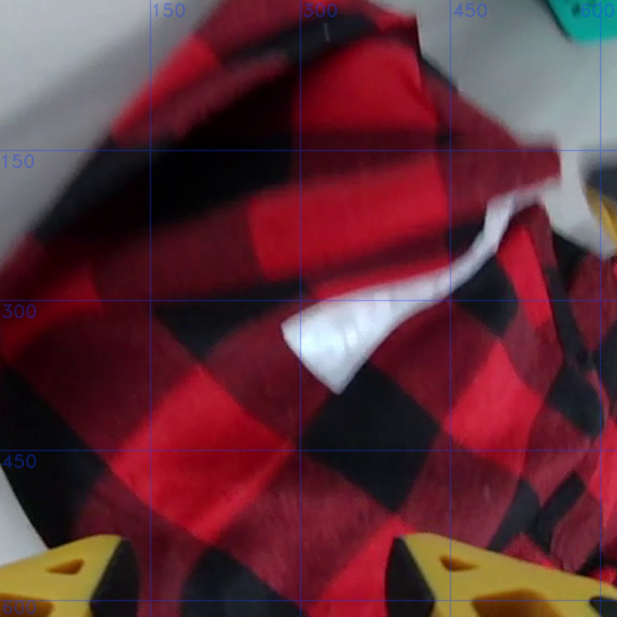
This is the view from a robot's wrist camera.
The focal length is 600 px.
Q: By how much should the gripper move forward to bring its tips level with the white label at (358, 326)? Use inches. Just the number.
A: 3.8
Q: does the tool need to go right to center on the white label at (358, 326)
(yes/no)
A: yes
